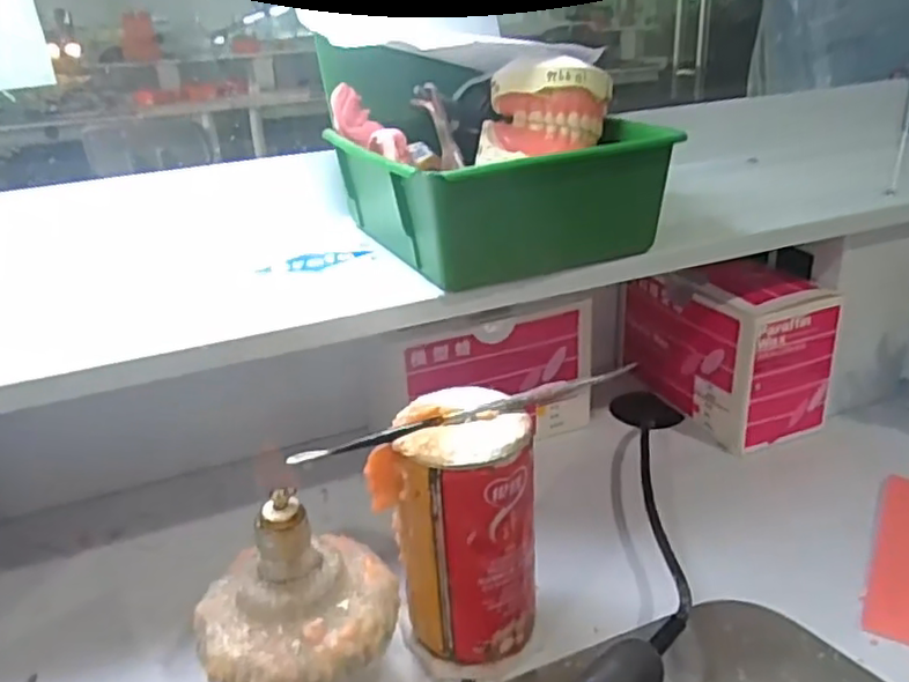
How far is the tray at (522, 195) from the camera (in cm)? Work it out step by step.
Edges: (323, 136), (656, 234)
Physical size: about 20.8 cm
Size in pixels = sqrt((656 - 323)^2 + (234 - 136)^2) = 347 px
Focal length: about 750 px
Depth = focal length * physical size / size in pixels = 750 * 20.8 / 347 = 45.0 cm
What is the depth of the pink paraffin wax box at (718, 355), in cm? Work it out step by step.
Edges: (623, 350), (836, 350)
Physical size: about 16.5 cm
Size in pixels = 836 - 623 = 213 px
Depth = focal length * physical size / size in pixels = 750 * 16.5 / 213 = 58.1 cm
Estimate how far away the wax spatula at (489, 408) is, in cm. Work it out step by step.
Edges: (285, 459), (624, 373)
Physical size: about 16.1 cm
Size in pixels = sqrt((624 - 285)^2 + (459 - 373)^2) = 350 px
Depth = focal length * physical size / size in pixels = 750 * 16.1 / 350 = 34.5 cm
